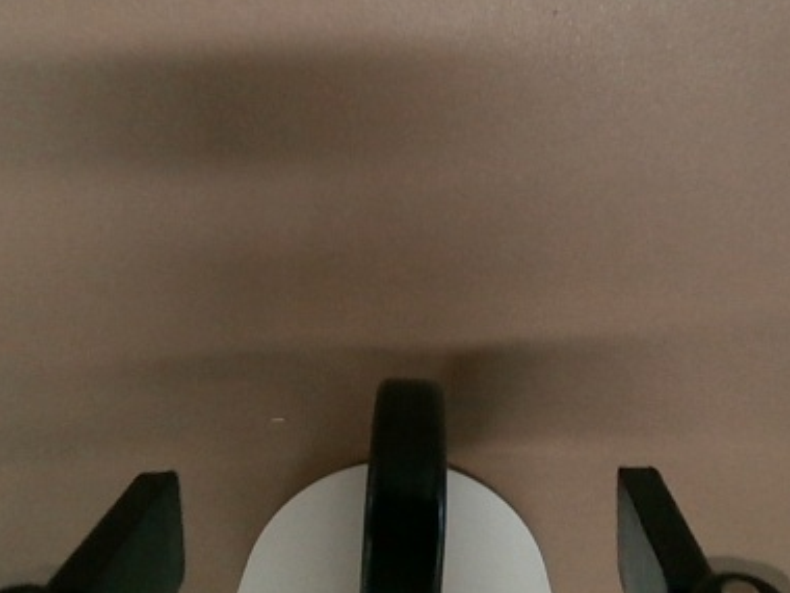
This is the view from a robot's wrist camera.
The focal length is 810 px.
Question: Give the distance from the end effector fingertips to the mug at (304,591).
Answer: About 43 mm

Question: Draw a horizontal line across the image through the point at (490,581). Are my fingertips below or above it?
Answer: Above

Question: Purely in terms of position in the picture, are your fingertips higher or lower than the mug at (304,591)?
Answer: Higher

